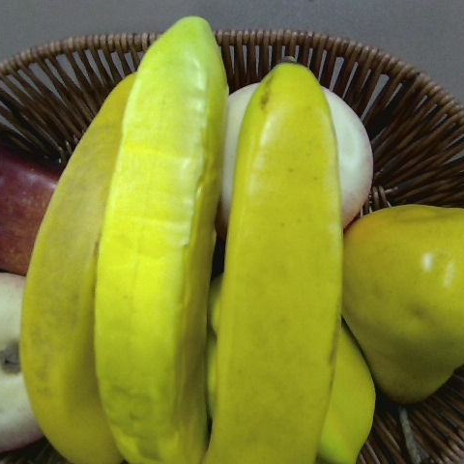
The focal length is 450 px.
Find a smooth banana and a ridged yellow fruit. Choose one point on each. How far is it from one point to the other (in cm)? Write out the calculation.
Smooth banana: pixel (284, 272), depth ≈ 13.4 cm
Ridged yellow fruit: pixel (159, 243), depth ≈ 14.4 cm
Gap in the image plane ≈ 4.0 cm
Depth gap = 14.4 − 13.4 = 1.0 cm
Distance = √(gap in the image plane² + depth gap²) = √(4.0² + 1.0²) = 4.1 cm
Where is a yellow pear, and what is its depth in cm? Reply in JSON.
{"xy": [429, 291], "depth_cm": 16.0}
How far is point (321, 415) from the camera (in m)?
0.137
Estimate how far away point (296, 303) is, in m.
0.134
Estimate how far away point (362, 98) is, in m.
0.216
